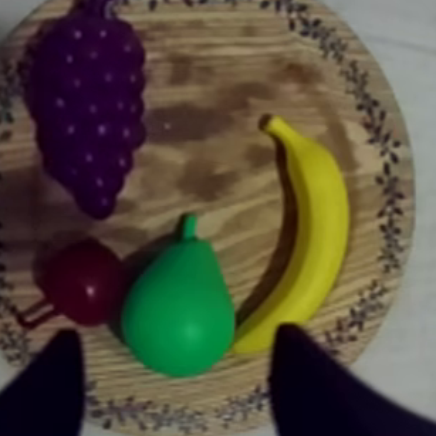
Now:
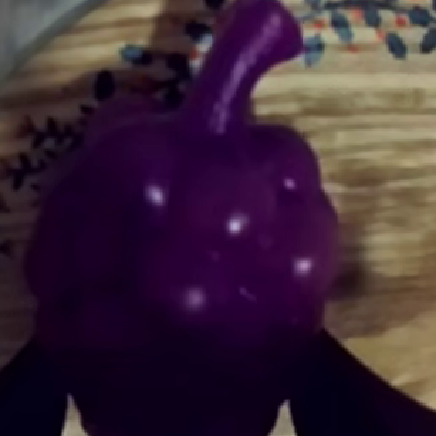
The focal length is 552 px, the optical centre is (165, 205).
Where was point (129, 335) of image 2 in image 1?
[84, 76]
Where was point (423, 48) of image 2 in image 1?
[201, 2]
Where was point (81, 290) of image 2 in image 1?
[66, 65]
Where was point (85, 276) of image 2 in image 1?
[68, 59]
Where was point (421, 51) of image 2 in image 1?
[199, 3]
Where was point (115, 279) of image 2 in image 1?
[80, 56]
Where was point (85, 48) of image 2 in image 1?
[64, 2]
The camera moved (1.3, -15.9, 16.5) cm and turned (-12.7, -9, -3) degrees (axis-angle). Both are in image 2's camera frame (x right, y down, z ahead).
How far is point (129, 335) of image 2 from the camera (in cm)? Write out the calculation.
Match in image 1: (84, 76)
Lens distortion: small
With the camera's turn undone = (84, 76) rotated by (12.7, 9, 3) degrees = (179, -63)
Disparity in y = -63 - 335 = -398 px
Pixels from centre = -63 - 205 = -268 px
Depth = (focal length * move down - pixels from centre * move ahead) / disparity = (552 * (-15.9) - (-268) * 16.5) / (-398) = (-8776.8 - (-4422)) / (-398) = -4354.8 / (-398) = 10.9 cm
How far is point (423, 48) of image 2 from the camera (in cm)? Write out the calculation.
Match in image 1: (201, 2)
Lens distortion: too large to triangulate
Depth by eye ~ 13.3 cm
